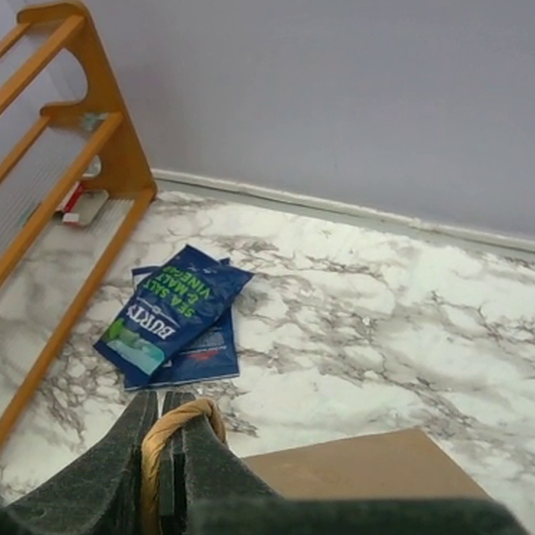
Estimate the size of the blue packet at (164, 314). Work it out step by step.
Actual size ≈ 18.0 cm
Edges: (115, 364), (218, 261)
Apparent size = √((218 − 115)² + (364 − 261)²) = 146 px
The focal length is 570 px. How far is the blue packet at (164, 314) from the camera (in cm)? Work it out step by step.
Distance from the camera = focal length × actual size / apparent size = 570 × 18.0 / 146 = 70.3 cm
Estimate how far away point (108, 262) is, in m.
0.813
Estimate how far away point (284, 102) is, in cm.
71.2
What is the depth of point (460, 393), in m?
0.556
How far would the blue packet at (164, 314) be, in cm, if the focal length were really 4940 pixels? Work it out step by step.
Distance from the camera = focal length × actual size / apparent size = 4940 × 18.0 / 146 = 609.0 cm
